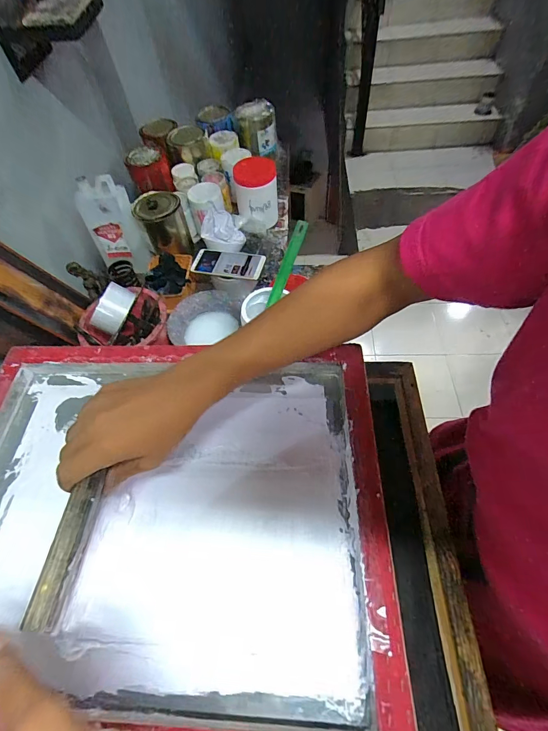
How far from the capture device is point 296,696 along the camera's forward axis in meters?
0.32

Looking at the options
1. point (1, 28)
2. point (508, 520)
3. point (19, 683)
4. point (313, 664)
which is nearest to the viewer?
point (19, 683)

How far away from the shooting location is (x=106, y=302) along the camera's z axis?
0.58 meters

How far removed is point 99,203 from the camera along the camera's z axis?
70.4 cm

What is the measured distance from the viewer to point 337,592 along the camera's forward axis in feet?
1.18

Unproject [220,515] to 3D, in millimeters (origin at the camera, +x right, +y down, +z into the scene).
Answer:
(-62, 170, 401)

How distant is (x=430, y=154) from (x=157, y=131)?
2.16m

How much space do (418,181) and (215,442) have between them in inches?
98.70

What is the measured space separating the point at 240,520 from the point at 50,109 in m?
0.94

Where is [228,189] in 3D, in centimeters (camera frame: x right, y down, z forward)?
(-12.1, -46.6, 90.4)

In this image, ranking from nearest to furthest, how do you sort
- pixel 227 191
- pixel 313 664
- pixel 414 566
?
pixel 313 664
pixel 414 566
pixel 227 191

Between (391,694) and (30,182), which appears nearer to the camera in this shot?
(391,694)

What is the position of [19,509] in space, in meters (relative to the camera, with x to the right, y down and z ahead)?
(-0.300, 0.168, 0.405)

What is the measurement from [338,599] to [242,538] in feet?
0.37

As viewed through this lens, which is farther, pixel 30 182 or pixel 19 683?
pixel 30 182

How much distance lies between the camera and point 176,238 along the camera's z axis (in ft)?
2.66

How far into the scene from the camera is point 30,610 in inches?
9.54

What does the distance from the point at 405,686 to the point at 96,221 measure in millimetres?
864

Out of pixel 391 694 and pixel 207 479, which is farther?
pixel 207 479

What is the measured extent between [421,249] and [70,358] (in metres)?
0.46

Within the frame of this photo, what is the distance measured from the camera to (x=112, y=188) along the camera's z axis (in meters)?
0.70

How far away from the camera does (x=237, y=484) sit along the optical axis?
419 millimetres

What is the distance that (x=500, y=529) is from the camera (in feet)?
0.99
